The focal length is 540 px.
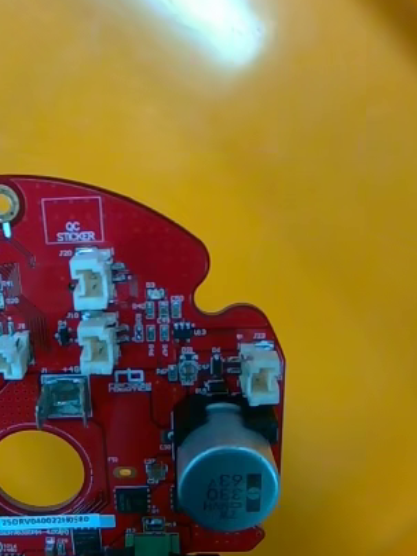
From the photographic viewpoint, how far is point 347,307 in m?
0.201

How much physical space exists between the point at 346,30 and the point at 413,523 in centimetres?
18.5

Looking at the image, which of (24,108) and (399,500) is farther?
(399,500)

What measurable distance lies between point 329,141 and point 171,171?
0.054 metres

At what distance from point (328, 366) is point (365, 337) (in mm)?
17

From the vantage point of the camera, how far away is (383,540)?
219mm

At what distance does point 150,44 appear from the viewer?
7.22 inches

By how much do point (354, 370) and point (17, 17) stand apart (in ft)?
0.563

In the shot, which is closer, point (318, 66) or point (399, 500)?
point (318, 66)

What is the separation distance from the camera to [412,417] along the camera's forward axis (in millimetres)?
210

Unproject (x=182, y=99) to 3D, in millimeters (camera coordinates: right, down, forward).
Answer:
(-9, -60, 187)

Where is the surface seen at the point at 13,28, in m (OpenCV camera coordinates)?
(-0.066, -0.084, 0.181)

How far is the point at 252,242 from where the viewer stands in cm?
19.6

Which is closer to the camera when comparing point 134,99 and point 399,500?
point 134,99

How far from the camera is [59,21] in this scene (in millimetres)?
181

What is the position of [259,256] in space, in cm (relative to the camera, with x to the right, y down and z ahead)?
(1.8, -0.7, 19.7)

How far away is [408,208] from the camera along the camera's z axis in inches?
7.71

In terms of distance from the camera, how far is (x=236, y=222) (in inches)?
7.67

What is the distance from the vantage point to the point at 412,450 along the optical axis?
212 millimetres

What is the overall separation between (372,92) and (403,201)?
0.038 metres

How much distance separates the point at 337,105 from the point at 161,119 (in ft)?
0.193
